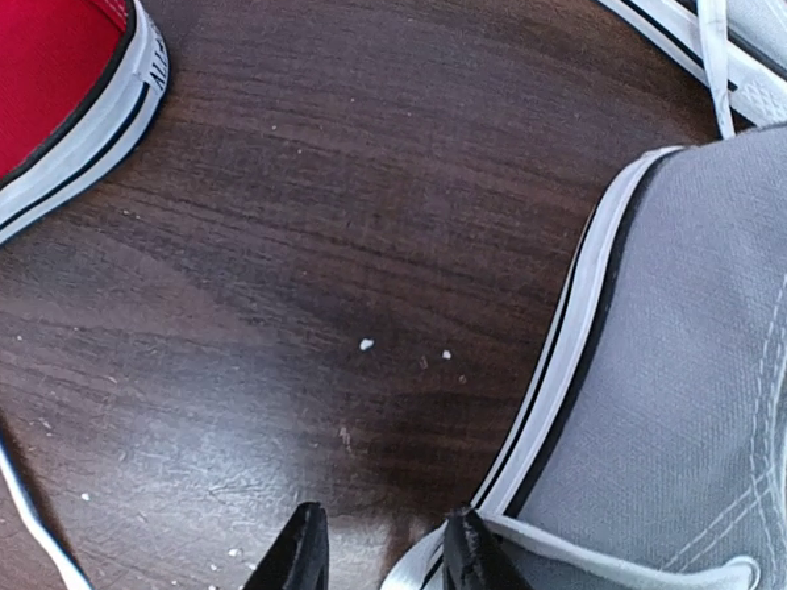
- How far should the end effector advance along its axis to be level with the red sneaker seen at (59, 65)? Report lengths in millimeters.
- ~30 millimeters
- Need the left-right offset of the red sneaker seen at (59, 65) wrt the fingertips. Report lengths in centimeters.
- Left: 7.7 centimeters
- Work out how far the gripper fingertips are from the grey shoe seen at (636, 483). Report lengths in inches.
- ~2.2 inches
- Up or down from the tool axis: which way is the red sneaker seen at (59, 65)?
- Up
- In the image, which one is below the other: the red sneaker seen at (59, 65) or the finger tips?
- The finger tips
